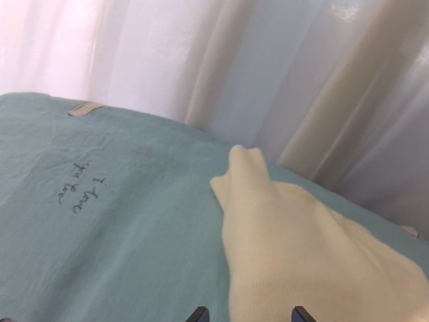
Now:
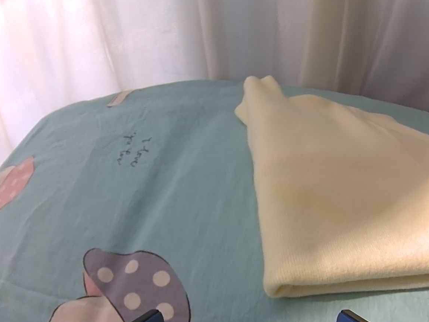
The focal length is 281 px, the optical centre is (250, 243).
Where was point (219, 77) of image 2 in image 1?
[197, 126]
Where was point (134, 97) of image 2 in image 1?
[100, 114]
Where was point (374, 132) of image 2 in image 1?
[361, 258]
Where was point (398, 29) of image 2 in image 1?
[396, 134]
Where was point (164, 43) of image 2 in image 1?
[156, 64]
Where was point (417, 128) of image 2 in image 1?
[388, 245]
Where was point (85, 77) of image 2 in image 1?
[60, 68]
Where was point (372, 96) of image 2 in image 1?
[342, 193]
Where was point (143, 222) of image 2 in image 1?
[75, 303]
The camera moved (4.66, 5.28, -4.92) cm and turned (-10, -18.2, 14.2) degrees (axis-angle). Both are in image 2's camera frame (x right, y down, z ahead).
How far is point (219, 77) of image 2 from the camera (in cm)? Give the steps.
Same point in image 1: (197, 126)
Lens distortion: too large to triangulate
Depth by eye ≈ 45.7 cm
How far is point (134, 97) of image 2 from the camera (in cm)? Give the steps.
Same point in image 1: (100, 114)
Lens distortion: too large to triangulate
Depth by eye ≈ 43.0 cm
